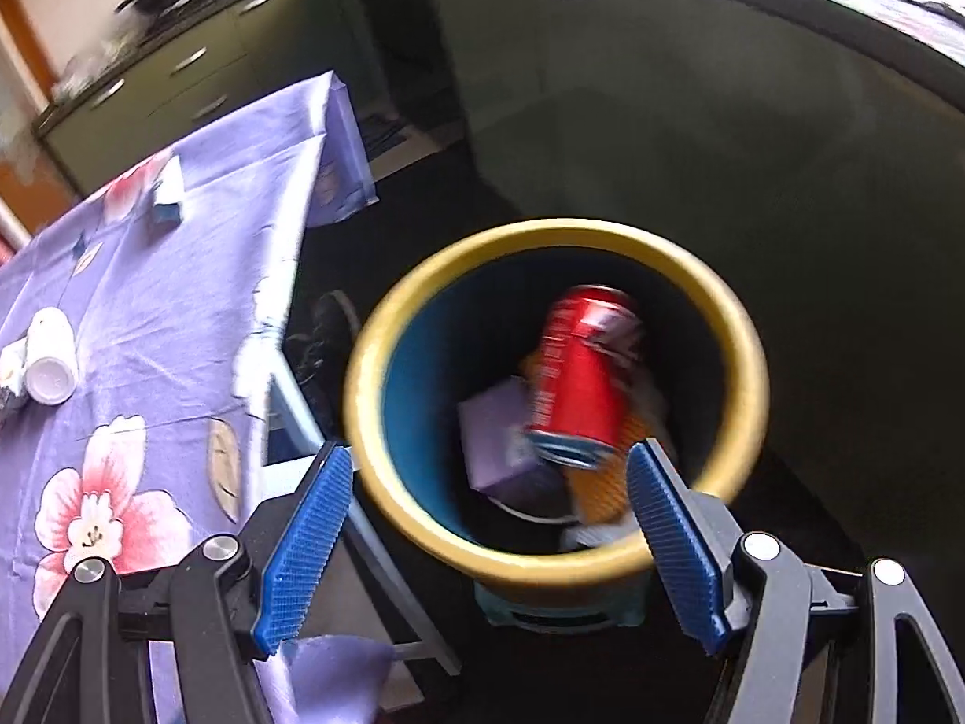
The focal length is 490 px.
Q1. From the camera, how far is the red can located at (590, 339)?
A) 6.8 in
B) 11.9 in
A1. B

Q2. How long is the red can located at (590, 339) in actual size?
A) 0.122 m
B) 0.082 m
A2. A

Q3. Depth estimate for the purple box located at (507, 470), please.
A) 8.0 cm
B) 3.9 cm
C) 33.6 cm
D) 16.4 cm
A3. C

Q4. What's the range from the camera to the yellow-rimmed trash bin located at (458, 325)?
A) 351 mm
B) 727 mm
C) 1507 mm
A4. A

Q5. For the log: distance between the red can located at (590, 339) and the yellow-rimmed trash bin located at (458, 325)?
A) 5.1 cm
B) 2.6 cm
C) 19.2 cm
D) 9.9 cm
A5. D

